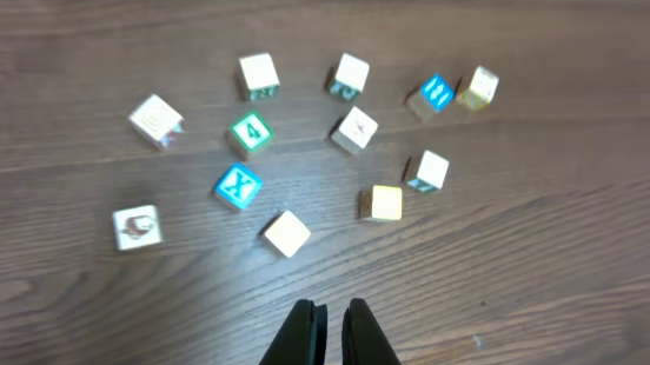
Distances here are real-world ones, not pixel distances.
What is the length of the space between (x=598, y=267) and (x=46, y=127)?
2.004ft

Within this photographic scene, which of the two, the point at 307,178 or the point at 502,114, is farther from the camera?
the point at 502,114

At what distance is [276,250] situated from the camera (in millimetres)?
352

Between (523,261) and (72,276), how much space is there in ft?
1.481

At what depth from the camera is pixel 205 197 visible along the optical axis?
1.140 ft

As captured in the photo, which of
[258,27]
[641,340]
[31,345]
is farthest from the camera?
[641,340]

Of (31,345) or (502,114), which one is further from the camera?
(502,114)

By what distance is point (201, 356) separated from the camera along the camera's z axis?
12.64 inches

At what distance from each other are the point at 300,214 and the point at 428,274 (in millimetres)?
148

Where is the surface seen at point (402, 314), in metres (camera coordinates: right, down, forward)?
(0.077, 0.132, 0.381)

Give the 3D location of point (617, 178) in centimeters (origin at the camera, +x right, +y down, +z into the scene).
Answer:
(38.8, -0.5, 50.7)

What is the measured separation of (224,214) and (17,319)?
175mm

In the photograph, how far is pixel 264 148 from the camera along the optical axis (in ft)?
1.223

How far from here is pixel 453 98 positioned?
0.453 metres

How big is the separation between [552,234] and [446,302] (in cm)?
16.9

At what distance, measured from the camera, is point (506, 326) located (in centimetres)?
41.4

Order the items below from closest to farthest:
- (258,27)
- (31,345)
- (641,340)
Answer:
(31,345)
(258,27)
(641,340)

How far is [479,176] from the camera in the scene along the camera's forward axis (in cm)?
44.2

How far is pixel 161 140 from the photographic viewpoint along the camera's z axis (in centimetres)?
32.1

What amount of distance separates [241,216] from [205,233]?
0.036 metres

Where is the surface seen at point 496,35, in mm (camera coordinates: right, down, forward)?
(220, -188, 492)

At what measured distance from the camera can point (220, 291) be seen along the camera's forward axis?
33.6 cm
